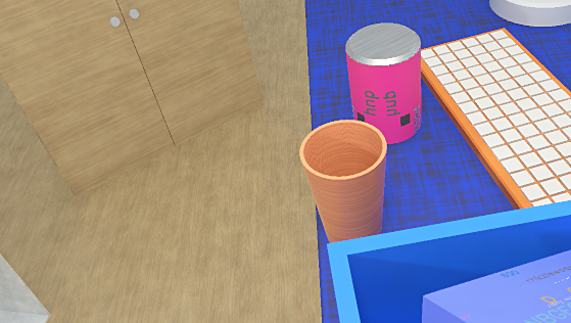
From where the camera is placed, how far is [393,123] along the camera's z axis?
0.581m

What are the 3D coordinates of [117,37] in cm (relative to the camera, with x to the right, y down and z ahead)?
(-50.3, -37.4, 173.5)

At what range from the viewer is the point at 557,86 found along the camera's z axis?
60.4cm

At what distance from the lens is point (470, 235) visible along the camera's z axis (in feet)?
1.192

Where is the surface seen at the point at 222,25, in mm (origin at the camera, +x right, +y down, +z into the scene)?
(-210, -454, 1899)

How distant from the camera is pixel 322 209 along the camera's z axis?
46.8 cm

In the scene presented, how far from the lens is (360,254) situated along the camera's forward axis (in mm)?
366

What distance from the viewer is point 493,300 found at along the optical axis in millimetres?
296

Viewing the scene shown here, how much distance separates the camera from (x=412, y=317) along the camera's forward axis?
424 millimetres

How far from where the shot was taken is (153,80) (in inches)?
73.85

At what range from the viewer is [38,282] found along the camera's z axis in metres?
1.723

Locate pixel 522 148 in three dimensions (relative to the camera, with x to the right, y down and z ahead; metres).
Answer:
(0.232, -0.013, 0.546)
